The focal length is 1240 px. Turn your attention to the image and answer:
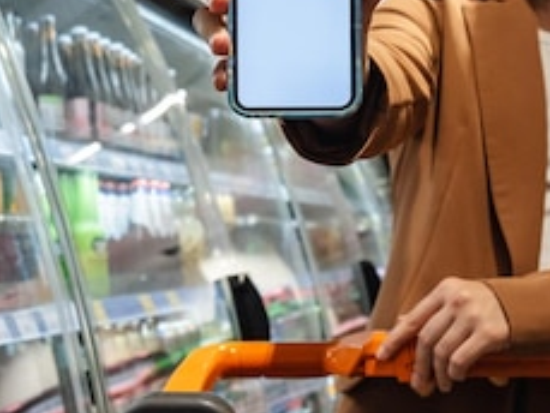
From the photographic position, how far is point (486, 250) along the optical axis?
4.15 ft

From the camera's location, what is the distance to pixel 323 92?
92 centimetres

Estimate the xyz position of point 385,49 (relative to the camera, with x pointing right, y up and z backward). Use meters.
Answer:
(0.10, 0.15, -1.16)

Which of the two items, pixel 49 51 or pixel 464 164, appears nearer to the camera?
pixel 464 164

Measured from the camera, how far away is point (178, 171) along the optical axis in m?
3.36

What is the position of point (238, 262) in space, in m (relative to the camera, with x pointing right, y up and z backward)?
(-0.10, -0.16, -3.58)

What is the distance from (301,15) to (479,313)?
0.30m

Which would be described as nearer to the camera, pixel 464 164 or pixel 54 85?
pixel 464 164

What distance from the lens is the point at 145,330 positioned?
3.24 meters

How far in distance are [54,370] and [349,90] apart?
1.79 metres

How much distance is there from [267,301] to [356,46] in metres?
2.78

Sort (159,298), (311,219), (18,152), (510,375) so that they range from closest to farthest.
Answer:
(510,375) → (18,152) → (159,298) → (311,219)

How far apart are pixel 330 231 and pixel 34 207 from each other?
276 cm

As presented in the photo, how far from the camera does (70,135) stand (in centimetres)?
291

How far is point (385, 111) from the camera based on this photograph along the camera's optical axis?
3.63 feet

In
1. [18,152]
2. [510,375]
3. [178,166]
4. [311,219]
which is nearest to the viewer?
[510,375]

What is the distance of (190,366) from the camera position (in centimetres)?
107

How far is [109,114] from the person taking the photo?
3.09 m

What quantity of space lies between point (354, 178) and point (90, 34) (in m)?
2.44

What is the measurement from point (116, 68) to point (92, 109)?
0.44m

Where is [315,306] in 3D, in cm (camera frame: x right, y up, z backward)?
(13, -31, -387)

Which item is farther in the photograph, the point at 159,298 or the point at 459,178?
the point at 159,298

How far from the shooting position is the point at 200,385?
40.8 inches
